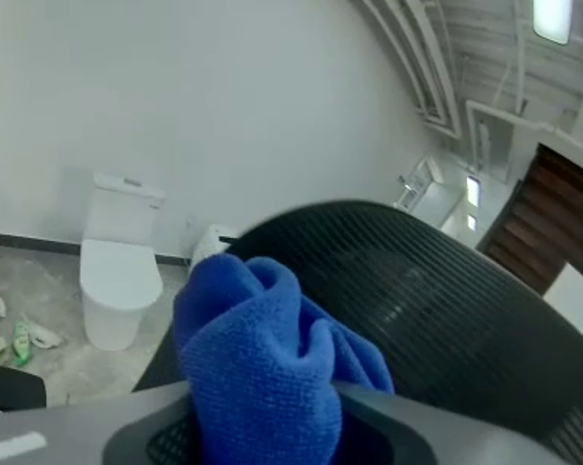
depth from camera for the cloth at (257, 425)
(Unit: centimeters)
About 5.4 centimeters
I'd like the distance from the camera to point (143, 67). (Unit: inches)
About 41.0 inches
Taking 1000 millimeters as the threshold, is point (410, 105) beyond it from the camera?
Yes
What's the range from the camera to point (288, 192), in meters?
About 2.115 meters
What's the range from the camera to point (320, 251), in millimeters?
About 130 millimeters
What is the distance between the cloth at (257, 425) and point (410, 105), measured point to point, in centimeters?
About 306.8 centimeters
